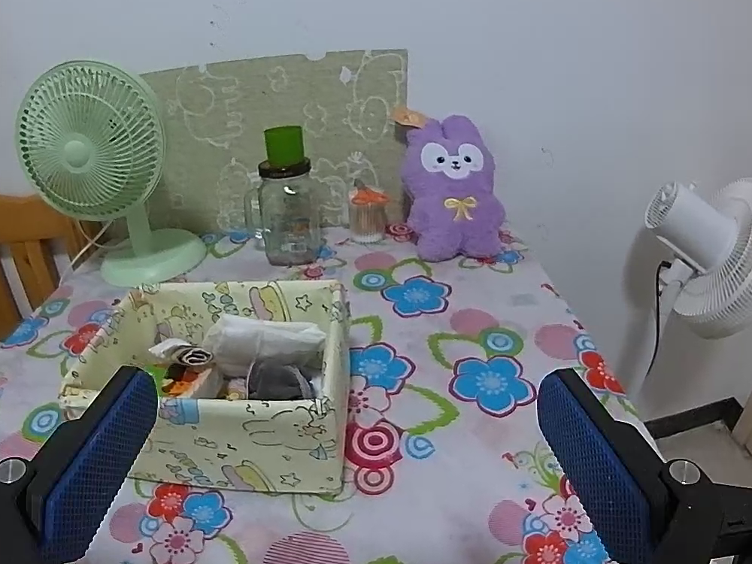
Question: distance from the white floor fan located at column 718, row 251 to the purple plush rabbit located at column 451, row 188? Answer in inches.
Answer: Roughly 18.4 inches.

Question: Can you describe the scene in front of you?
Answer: I'm looking at a table covered with a colourful cloth, with a pale yellow fabric box of assorted items near the front. Behind it are a green fan, a glass jar with a green item on its lid, a small container with an orange top and a purple plush toy. A white fan stands to the right of the table, and the wall behind is plain and pale.

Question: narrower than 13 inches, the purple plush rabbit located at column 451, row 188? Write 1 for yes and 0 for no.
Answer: 1

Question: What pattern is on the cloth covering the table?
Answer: Colourful flowers, circles and leafy swirls

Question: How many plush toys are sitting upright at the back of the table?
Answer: There is one plush toy at the back of the table.

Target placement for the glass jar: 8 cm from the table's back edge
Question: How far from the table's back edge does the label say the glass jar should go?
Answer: 8 cm

